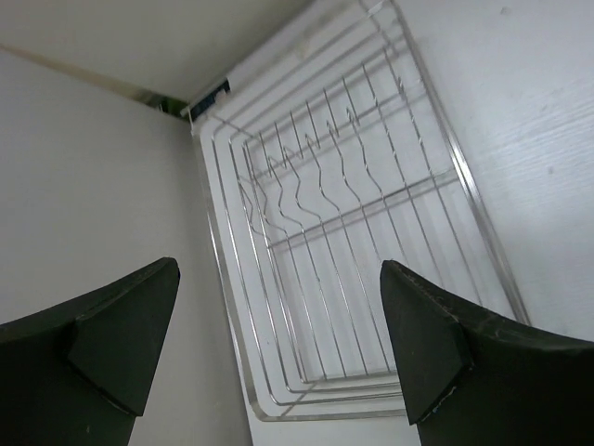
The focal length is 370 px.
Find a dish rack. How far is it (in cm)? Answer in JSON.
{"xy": [335, 171], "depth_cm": 49.5}
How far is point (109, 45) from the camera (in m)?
0.528
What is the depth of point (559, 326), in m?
0.341
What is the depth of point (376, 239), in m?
0.456
